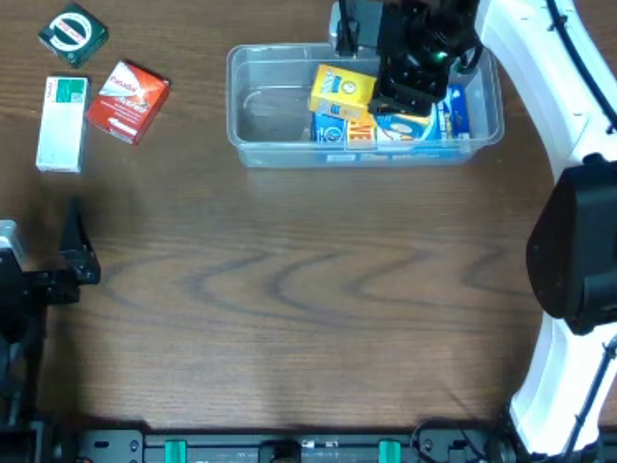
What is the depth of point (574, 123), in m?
0.506
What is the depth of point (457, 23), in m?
0.684
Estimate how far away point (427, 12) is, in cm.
73.1
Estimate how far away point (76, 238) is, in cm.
70.7
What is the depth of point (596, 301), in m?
0.511
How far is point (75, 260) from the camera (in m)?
0.713
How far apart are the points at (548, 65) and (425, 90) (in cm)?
22.7
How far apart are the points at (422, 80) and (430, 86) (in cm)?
1.1
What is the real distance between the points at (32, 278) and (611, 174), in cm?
48.3
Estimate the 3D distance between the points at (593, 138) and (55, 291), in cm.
47.9
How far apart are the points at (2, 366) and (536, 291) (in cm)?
41.1
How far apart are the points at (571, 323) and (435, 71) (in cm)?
31.5
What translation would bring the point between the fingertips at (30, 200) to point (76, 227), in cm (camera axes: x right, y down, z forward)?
5.6, 2.3, -4.4
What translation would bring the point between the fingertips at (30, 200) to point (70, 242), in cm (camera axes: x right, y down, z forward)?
5.3, 3.6, -5.8
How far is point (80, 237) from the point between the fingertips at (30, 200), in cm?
8.7
